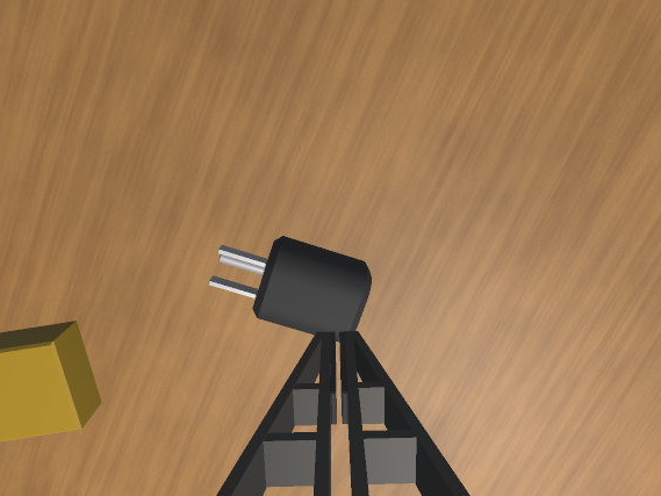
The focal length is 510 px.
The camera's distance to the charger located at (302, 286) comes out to 18.2cm.
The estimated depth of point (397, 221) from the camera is 20.4cm.
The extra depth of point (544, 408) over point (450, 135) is 3.4cm.
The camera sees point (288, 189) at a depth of 20.0cm.
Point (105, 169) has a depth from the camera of 19.6cm.
